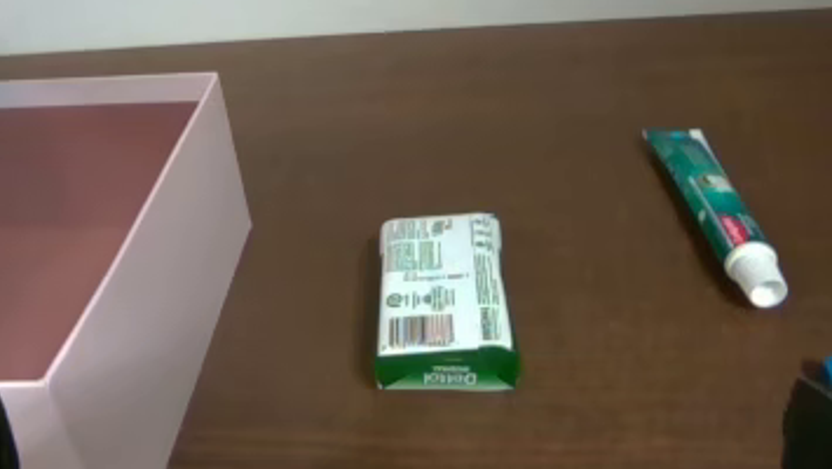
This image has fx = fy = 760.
Question: I'm curious how wide the green soap packet at [444, 350] is. Report lengths in millimetres.
Answer: 51 millimetres

Question: How far does the teal toothpaste tube at [683, 153] lie from the point of view of this shot, in millimetres?
Answer: 410 millimetres

Question: Could you tell me how far apart the teal toothpaste tube at [683, 153] and the green soap packet at [444, 350] really are, in millimetres?
Answer: 199 millimetres

